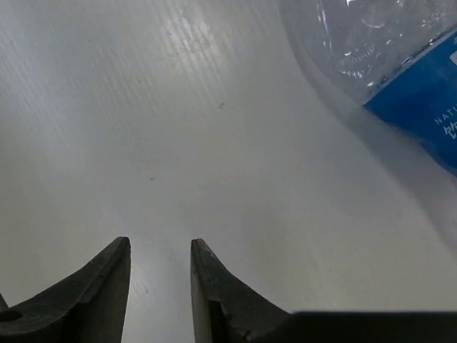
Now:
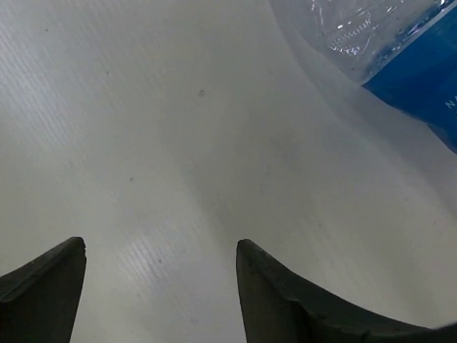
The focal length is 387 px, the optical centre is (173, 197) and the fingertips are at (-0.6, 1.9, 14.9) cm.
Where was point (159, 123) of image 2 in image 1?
[182, 130]
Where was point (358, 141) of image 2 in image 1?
[358, 157]
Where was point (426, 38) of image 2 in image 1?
[418, 66]
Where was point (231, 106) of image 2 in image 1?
[247, 118]
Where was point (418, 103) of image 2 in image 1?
[411, 120]
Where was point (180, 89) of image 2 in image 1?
[203, 101]
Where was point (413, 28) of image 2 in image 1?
[407, 57]
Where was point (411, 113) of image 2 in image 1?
[405, 129]
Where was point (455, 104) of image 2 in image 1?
[442, 121]
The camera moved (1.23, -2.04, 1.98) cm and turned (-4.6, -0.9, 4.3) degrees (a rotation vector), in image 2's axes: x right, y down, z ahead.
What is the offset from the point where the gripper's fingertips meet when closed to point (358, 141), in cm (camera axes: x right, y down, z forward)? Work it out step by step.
In image 1: (358, 157)
Lens distortion: small
Corrected for the turn = (358, 157) rotated by (4.6, 0.9, -4.3) degrees = (363, 110)
Parallax in y = 110 − 141 = -31 px
Pixels from centre = 110 − 197 = -87 px
Depth = (focal length × move down − pixels from centre × move ahead) / parallax = (387 × (-2.04) − (-87) × 1.98) / (-31) = (-789.48 − (-172.26)) / (-31) = -617.22 / (-31) = 19.9 cm
Right of the camera = (x − centre x) × depth / focal length = (358 − 173) × 19.9 / 387 = 9.5 cm
Down from the camera = (y − centre y) × depth / focal length = (141 − 197) × 19.9 / 387 = -2.9 cm
Offset = (right, down, depth) − fingertips = (9.5, -2.9, 19.9) − (-0.6, 1.9, 14.9) = (10.1, -4.8, 5.0) cm
Between the fingers? no
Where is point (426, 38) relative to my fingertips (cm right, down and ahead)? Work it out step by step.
In image 1: (418, 66)
Lens distortion: small
Corrected for the turn = (418, 66) rotated by (4.6, 0.9, -4.3) degrees = (423, 9)
Parallax in y = 9 − 38 = -29 px
Pixels from centre = 9 − 197 = -188 px
Depth = (focal length × move down − pixels from centre × move ahead) / parallax = (387 × (-2.04) − (-188) × 1.98) / (-29) = (-789.48 − (-372.24)) / (-29) = -417.24 / (-29) = 14.4 cm
Right of the camera = (x − centre x) × depth / focal length = (426 − 173) × 14.4 / 387 = 9.4 cm
Down from the camera = (y − centre y) × depth / focal length = (38 − 197) × 14.4 / 387 = -5.9 cm
Offset = (right, down, depth) − fingertips = (9.4, -5.9, 14.4) − (-0.6, 1.9, 14.9) = (10.0, -7.8, -0.5) cm
Between the fingers? no
